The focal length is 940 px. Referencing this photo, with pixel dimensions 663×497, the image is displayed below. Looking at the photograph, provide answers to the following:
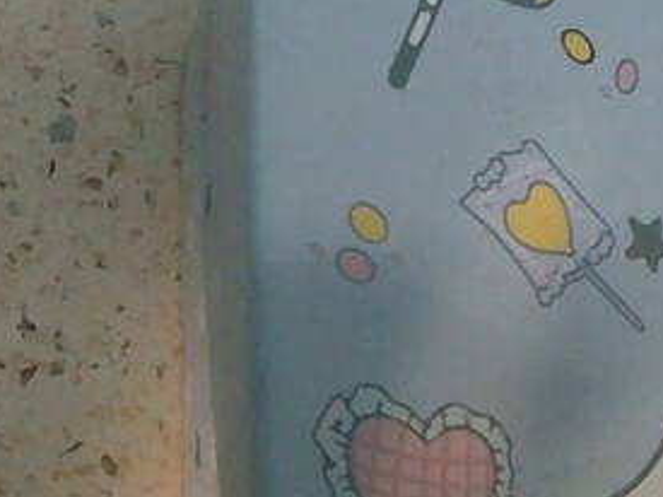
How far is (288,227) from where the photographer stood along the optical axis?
87 millimetres

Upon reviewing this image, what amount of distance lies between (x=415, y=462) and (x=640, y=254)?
32 millimetres

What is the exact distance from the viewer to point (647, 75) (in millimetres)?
100

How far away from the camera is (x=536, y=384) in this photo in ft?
0.30

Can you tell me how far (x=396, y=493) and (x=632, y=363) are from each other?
0.03 m

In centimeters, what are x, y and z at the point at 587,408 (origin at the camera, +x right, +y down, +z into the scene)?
(2.6, 1.6, 9.1)

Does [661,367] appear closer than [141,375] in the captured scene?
Yes

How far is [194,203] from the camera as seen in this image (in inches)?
5.42

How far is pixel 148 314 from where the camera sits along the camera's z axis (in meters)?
0.15

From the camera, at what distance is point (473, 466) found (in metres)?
0.09

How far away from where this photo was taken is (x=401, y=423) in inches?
3.37

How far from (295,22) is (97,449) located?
0.08m

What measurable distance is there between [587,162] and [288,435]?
41mm

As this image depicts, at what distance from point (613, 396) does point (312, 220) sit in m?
0.04

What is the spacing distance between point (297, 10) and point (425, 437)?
0.04 m

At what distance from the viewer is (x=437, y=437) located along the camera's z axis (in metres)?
0.09

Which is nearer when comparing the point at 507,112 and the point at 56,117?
the point at 507,112

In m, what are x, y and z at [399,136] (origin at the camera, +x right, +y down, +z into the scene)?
(0.007, -0.011, 0.092)

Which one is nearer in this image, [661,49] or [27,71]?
[661,49]

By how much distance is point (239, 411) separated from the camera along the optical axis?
0.285ft

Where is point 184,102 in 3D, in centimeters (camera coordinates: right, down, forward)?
(-2.4, -2.4, 16.0)
